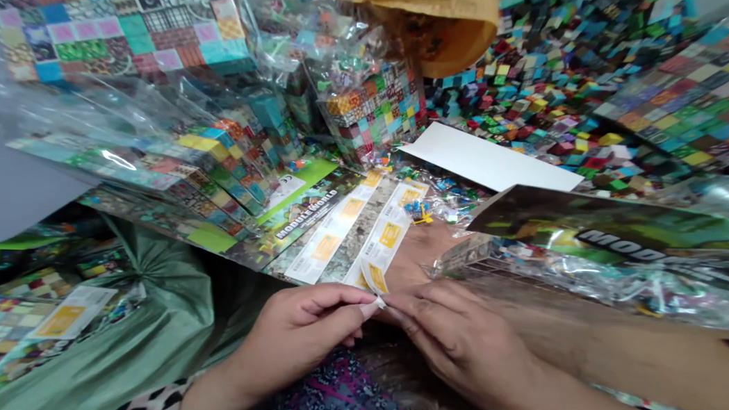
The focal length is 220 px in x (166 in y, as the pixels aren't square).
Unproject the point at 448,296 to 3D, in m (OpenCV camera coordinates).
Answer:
(0.063, 0.091, 0.157)

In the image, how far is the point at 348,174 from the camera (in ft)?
1.29

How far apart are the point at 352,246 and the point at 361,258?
61mm

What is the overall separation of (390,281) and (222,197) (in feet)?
0.78

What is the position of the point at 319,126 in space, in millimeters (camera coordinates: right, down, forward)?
(-75, -175, 398)

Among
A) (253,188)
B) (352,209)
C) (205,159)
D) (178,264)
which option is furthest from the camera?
(178,264)

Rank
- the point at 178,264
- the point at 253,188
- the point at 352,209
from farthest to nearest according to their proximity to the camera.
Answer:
the point at 178,264
the point at 352,209
the point at 253,188

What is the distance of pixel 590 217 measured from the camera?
119 millimetres

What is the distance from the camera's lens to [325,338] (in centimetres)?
13.5

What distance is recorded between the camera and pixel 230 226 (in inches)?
10.74

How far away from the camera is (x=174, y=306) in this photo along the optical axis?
1.290 ft

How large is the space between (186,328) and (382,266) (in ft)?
1.34

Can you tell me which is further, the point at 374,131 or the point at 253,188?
the point at 374,131

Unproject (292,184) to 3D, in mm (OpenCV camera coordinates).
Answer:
(-120, -43, 376)

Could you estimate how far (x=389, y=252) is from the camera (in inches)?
11.25

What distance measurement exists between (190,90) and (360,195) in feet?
0.81

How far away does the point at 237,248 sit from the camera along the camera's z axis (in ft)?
0.98

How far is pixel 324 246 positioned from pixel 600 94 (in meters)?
0.70

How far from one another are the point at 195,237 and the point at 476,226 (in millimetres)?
364

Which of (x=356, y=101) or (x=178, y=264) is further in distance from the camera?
(x=178, y=264)

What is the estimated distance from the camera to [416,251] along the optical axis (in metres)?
0.30

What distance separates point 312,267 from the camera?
286mm

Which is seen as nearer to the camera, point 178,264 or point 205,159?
point 205,159
